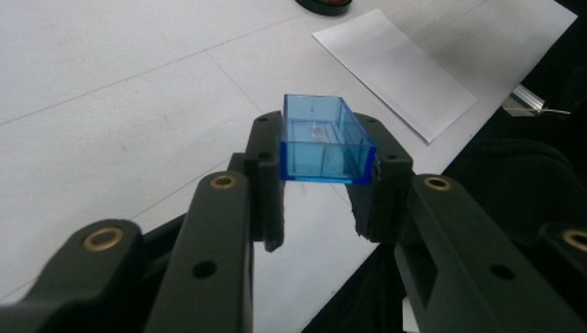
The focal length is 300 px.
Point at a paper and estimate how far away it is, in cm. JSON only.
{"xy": [375, 52], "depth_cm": 30.1}
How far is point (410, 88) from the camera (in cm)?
28.7
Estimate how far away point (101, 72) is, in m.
0.209
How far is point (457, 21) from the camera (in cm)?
37.3
